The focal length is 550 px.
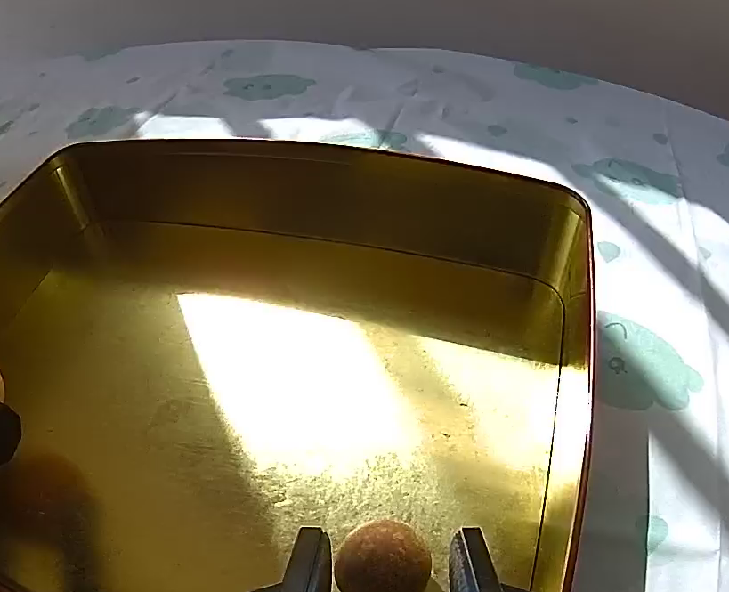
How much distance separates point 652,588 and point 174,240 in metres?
0.238

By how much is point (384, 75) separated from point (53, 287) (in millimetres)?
253

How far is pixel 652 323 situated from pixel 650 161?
0.140m

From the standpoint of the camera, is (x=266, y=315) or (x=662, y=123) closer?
(x=266, y=315)

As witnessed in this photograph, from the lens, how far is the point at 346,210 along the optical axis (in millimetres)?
222

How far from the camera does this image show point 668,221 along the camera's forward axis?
0.825ft

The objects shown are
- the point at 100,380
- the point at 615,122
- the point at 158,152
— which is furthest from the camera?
the point at 615,122

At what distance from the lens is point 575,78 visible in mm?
357

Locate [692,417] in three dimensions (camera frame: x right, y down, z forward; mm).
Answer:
(120, 40, 171)

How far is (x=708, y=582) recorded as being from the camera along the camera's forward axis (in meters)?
0.128

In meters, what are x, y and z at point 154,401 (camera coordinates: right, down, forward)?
(-0.076, 0.036, 0.185)

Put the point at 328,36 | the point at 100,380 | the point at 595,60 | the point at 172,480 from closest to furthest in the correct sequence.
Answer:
1. the point at 172,480
2. the point at 100,380
3. the point at 595,60
4. the point at 328,36

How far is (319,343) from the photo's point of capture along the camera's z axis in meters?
0.200

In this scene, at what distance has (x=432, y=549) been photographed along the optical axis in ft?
0.472

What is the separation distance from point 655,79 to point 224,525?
20.29 inches

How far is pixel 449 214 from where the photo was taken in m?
0.207

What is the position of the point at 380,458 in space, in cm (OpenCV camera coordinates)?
(0.5, 5.1, 16.6)

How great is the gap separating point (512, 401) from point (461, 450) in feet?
0.086

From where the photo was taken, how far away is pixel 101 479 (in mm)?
163

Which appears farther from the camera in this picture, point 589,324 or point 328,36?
point 328,36

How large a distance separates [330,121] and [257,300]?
15.2 cm

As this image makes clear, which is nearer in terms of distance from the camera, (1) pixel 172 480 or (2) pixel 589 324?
(2) pixel 589 324

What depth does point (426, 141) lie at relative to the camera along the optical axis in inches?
11.78
